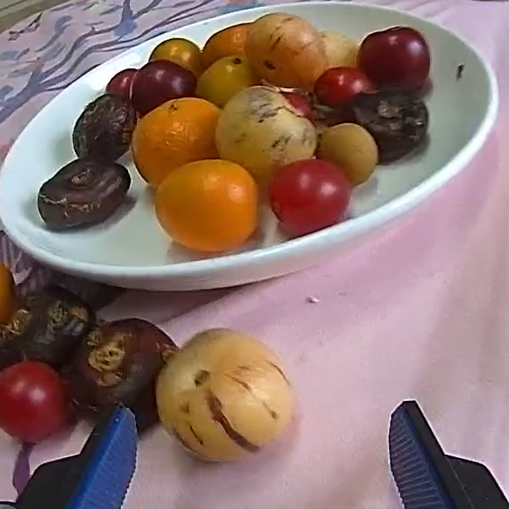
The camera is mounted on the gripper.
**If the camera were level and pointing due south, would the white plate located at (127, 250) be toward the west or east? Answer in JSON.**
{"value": "east"}

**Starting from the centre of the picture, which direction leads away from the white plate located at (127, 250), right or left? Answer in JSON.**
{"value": "right"}

